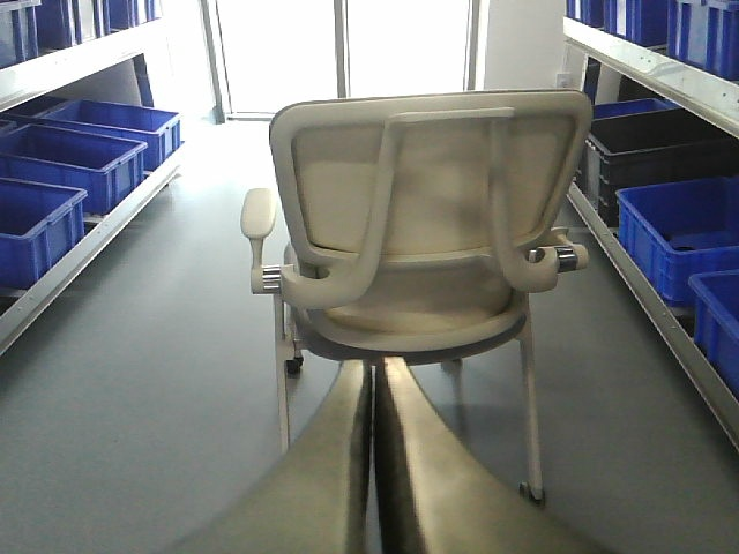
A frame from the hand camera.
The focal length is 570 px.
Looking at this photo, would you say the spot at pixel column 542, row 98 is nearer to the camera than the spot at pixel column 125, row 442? yes
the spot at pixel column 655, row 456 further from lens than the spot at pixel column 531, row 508 yes
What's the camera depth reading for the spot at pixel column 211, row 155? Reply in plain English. From where the picture was taken, the spot at pixel column 211, row 155 is about 11.0ft away.
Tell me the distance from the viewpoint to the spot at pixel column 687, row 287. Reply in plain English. In camera coordinates, the spot at pixel column 687, row 287 has a depth of 4.5ft.
